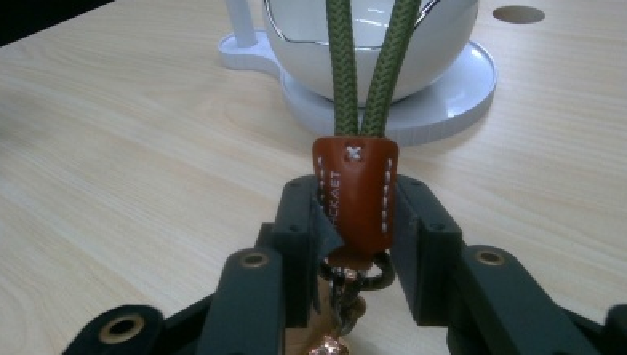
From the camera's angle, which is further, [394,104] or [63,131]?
[63,131]

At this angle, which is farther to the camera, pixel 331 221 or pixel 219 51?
pixel 219 51

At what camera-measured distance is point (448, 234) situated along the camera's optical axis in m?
0.070

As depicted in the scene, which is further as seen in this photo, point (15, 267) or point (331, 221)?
point (15, 267)

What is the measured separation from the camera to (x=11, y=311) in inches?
6.93

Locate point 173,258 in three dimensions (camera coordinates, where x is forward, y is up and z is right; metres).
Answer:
(0.188, -0.043, -0.075)

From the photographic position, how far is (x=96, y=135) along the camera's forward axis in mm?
281

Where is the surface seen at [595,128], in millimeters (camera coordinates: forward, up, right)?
(221, 32, 184)

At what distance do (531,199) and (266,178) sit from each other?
0.155 m

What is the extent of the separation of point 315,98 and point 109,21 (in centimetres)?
38.1

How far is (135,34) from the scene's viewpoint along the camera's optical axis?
1.401ft

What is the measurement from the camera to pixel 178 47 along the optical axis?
388 millimetres

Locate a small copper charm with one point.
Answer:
(327, 354)

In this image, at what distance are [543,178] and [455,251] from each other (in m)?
0.164

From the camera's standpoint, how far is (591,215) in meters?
0.176

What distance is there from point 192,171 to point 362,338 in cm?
15.4

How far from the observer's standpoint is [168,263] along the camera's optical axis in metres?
0.186

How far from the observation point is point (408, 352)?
0.141m
